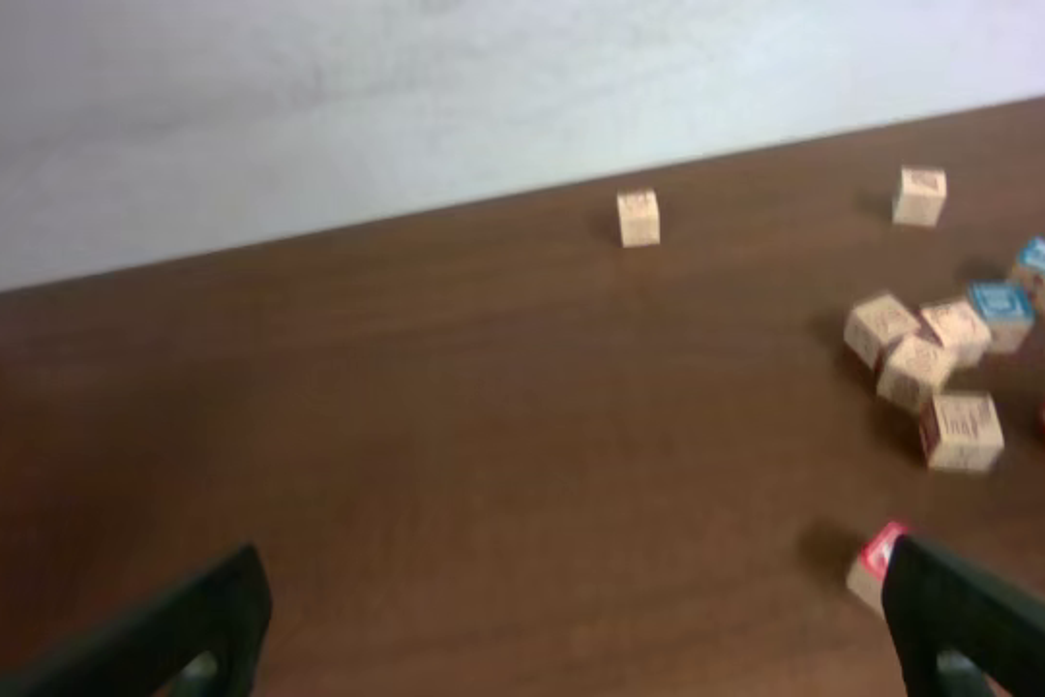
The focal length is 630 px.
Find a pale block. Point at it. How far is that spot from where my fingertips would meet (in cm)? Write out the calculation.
Where the fingertips would meet: pixel (574, 572), depth ≈ 9.5 cm
Pale block: pixel (924, 182), depth ≈ 46.6 cm
Ahead = object depth - fingertip depth = 46.6 - 9.5 = 37.1 cm
Right of the fingertips ≈ 25.7 cm
Down from the fingertips ≈ -15.8 cm
Total distance = √(ahead² + right² + down²) = √(37.1² + 25.7² + (-15.8)²) = 47.8 cm
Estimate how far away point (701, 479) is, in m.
0.362
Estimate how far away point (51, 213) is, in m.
0.545
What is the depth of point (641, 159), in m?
0.580
